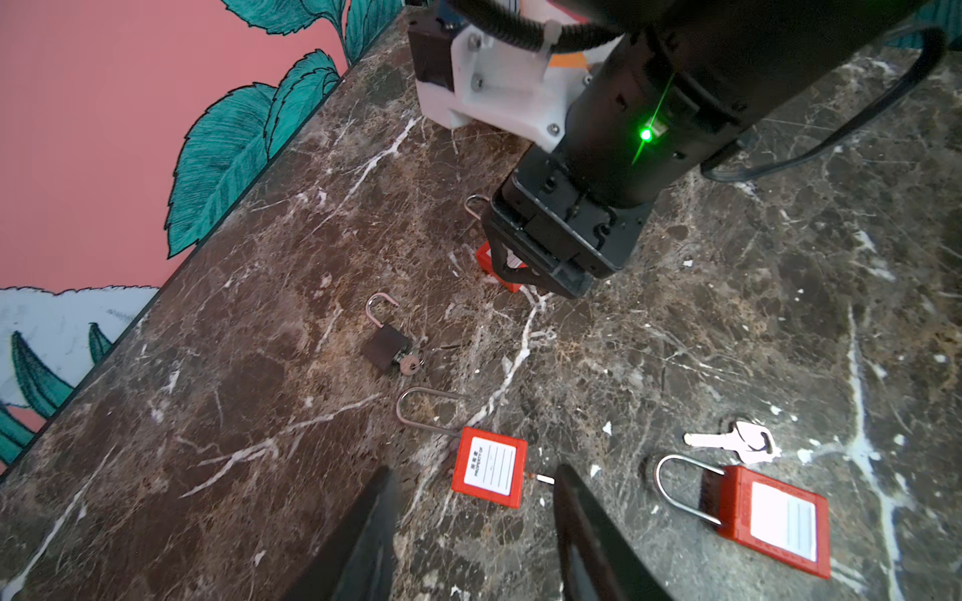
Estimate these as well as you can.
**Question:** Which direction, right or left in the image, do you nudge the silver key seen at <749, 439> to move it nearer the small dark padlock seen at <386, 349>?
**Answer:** Left

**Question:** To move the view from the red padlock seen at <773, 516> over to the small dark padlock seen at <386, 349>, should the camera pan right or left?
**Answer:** Left

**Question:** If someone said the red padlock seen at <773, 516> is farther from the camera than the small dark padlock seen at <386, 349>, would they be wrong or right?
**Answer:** Wrong

